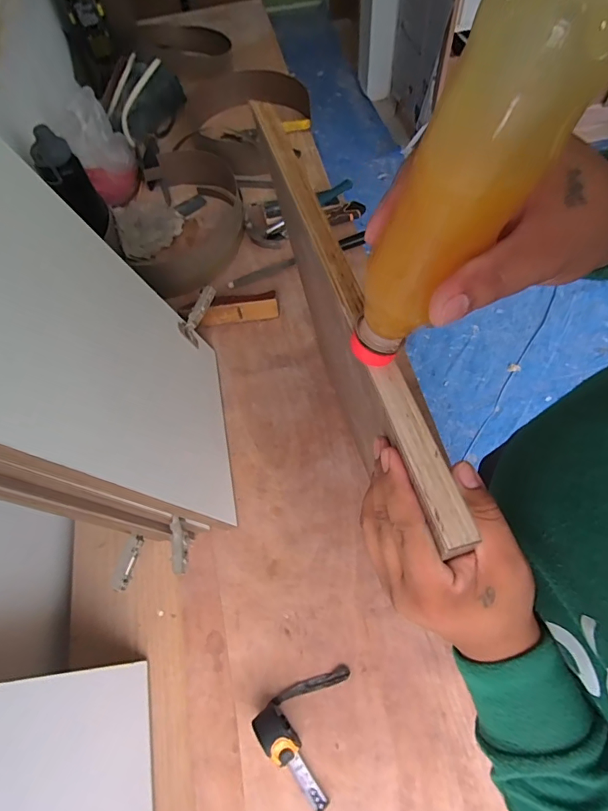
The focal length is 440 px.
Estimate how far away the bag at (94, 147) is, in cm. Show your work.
Opposite edges: (69, 101), (133, 197)
True size ~ 26.8 cm
Apparent size = sqrt((133 - 69)**2 + (197 - 101)**2) = 115 px
Depth = focal length * true size / apparent size = 440 * 26.8 / 115 = 102.5 cm
